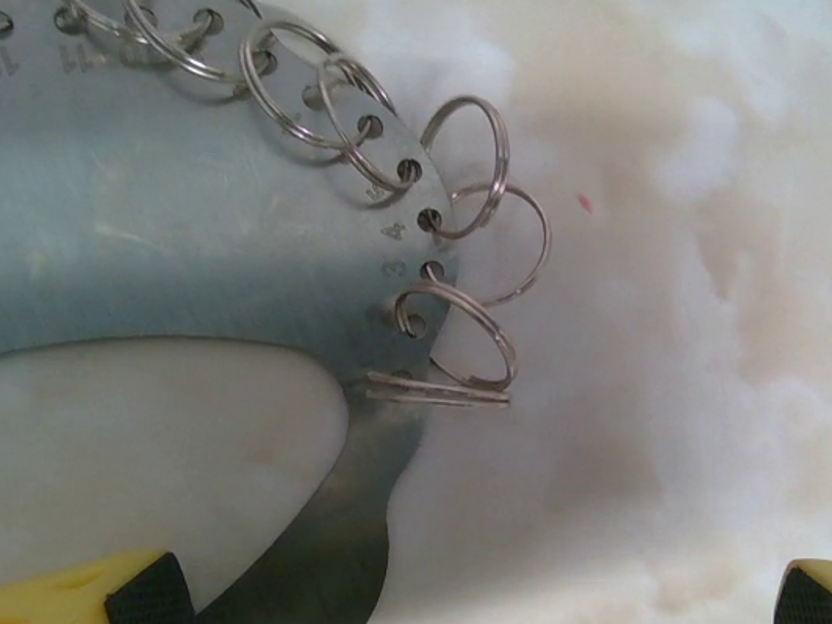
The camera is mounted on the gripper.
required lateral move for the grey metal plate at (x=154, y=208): left
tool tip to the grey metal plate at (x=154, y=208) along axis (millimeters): 25
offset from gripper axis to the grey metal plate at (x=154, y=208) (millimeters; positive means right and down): [-51, -52]
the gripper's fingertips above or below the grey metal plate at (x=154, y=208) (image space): below
